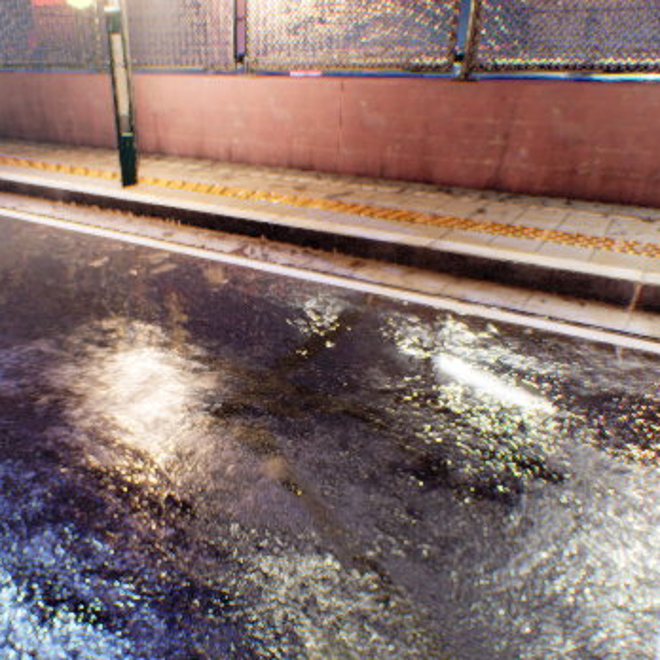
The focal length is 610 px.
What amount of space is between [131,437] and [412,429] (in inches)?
50.7

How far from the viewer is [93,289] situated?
4.27 m

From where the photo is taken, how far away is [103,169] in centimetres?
738

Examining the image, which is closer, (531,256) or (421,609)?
(421,609)

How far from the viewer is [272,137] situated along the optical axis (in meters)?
7.24

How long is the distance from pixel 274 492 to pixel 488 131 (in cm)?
487

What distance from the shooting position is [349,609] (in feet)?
6.22

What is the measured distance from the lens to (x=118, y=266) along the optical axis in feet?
15.6

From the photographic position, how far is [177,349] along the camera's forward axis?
3.46 m

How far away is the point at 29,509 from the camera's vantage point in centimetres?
216

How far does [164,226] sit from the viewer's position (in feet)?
19.0

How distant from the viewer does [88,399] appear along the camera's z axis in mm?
2904

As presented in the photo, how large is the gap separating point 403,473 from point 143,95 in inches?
277

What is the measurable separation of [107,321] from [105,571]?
2.15 m

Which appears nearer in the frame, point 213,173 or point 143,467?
point 143,467

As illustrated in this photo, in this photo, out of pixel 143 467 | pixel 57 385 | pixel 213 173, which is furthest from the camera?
pixel 213 173

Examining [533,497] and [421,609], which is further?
[533,497]

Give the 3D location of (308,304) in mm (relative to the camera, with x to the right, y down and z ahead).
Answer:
(-176, -169, 4179)

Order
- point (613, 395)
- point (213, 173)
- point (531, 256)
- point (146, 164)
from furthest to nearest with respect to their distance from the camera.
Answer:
point (146, 164) > point (213, 173) > point (531, 256) > point (613, 395)

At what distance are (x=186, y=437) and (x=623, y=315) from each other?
2959 millimetres

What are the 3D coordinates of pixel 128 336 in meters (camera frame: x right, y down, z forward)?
(-1.25, 0.04, 3.58)

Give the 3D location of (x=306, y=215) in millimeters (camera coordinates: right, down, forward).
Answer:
(-252, -1023, 5538)

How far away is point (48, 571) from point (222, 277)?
2955mm
